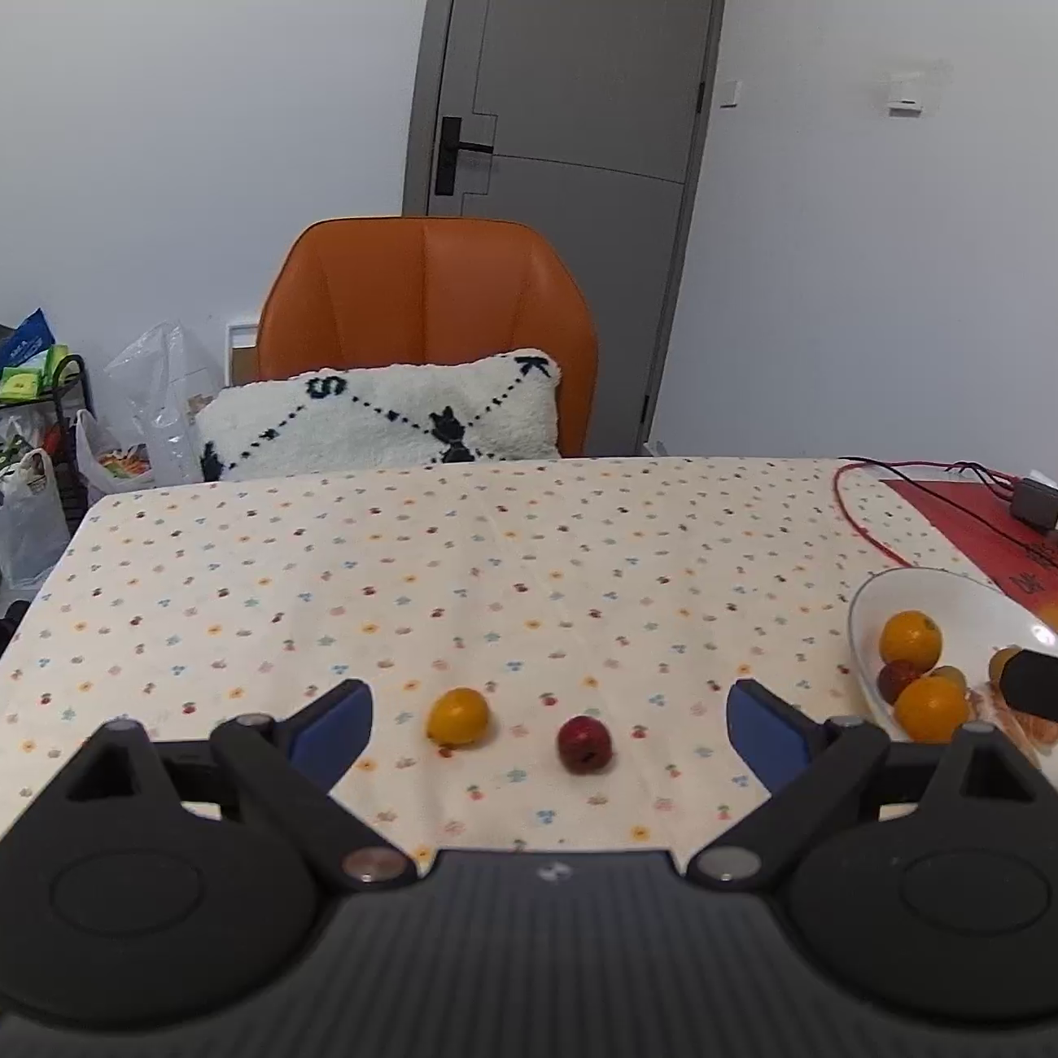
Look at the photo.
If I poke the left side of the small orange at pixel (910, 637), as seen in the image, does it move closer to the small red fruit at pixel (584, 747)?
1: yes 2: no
2

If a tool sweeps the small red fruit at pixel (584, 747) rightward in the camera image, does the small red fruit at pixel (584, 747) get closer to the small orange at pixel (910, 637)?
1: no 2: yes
2

